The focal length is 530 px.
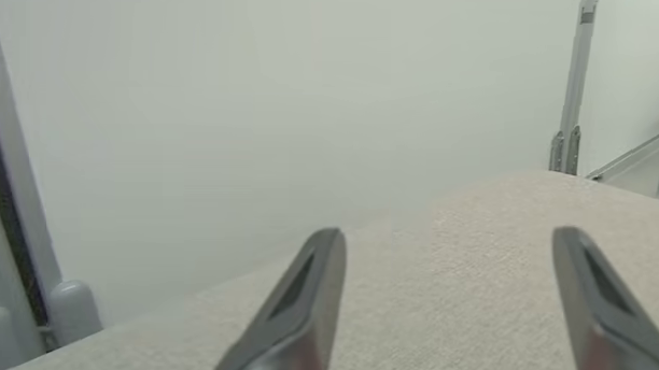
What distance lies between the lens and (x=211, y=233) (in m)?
0.726

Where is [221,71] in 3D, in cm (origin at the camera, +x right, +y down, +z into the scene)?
(-11.8, -13.0, 66.0)

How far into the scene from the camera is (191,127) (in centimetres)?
66.3

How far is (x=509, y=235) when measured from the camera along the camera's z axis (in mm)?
436

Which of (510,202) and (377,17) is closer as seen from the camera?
(510,202)

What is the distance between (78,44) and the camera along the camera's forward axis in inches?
22.53

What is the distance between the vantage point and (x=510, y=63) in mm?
961

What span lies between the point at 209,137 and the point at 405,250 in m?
0.342

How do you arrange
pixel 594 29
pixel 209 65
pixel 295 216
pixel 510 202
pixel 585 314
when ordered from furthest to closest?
pixel 594 29 > pixel 295 216 > pixel 209 65 > pixel 510 202 > pixel 585 314

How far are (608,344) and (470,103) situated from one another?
90.0cm

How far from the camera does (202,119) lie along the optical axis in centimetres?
66.8

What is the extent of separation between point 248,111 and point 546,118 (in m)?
0.692

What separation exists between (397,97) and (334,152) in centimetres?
13.6

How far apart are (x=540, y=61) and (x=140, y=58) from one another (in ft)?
2.437

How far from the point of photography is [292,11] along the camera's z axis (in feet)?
2.244

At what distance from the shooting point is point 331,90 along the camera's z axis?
75.6 centimetres

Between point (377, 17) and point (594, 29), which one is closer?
point (377, 17)

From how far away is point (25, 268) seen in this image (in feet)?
2.060

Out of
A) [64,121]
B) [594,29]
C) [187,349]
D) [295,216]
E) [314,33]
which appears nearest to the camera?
[187,349]

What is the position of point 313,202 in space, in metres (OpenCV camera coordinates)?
(-0.018, 0.027, 0.804)

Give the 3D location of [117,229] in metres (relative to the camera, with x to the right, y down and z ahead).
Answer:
(-0.228, 0.051, 0.656)

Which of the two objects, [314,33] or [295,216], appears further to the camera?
[295,216]

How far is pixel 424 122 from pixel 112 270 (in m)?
0.495
